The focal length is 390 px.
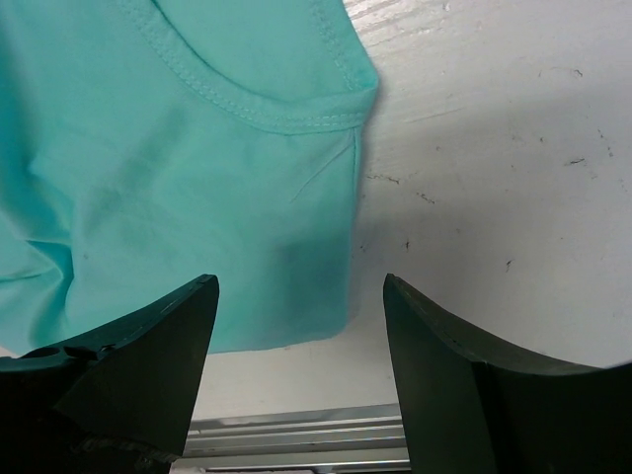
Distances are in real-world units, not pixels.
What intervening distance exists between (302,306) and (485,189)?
0.363ft

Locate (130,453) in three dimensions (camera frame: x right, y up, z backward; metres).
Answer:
(-0.040, -0.045, -0.082)

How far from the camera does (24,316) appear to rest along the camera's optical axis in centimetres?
22.9

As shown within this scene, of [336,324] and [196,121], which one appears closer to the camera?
[196,121]

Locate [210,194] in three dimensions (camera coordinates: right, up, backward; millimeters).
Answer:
(-55, 26, -202)

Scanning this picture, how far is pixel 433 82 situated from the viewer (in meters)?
0.166

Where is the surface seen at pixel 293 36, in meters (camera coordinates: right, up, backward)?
(-0.010, 0.090, -0.166)

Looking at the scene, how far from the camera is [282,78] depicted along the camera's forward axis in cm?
17.4

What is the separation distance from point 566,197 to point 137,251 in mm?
221

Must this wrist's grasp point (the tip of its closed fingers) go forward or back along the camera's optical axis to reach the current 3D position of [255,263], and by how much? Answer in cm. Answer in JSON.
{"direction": "forward", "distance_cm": 6.3}

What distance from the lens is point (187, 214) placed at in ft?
0.686

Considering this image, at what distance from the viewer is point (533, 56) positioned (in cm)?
15.6

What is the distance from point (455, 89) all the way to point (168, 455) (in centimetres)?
17.1

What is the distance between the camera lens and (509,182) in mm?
177

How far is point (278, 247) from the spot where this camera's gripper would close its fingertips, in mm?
61

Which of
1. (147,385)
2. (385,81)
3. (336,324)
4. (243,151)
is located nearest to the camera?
(147,385)

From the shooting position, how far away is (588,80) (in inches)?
6.15

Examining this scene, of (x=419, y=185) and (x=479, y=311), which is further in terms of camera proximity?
(x=479, y=311)

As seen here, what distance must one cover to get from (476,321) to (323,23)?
16.6 cm

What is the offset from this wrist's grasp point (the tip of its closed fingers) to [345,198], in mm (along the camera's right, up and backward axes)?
(20, 37, -32)

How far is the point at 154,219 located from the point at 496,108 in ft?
0.589

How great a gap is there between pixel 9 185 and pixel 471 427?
0.238 m

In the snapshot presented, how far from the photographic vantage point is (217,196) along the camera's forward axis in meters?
0.202

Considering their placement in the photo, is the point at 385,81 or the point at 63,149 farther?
the point at 63,149

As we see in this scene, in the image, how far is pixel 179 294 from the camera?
11.9 centimetres

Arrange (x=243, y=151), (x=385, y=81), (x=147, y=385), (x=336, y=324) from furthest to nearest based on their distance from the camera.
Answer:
(x=336, y=324), (x=243, y=151), (x=385, y=81), (x=147, y=385)

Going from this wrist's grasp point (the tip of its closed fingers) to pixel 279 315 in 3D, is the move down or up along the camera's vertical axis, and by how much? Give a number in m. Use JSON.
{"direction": "down", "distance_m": 0.024}
